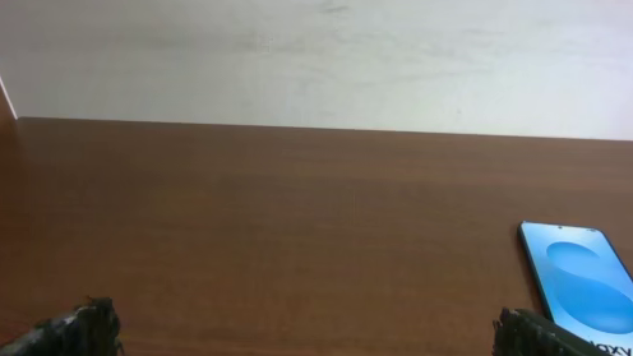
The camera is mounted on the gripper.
1. What's the remaining forward stroke to the slim blue-screened smartphone?
167 mm
2. Would you need to slide right to line up with the slim blue-screened smartphone? (Y/N)
Y
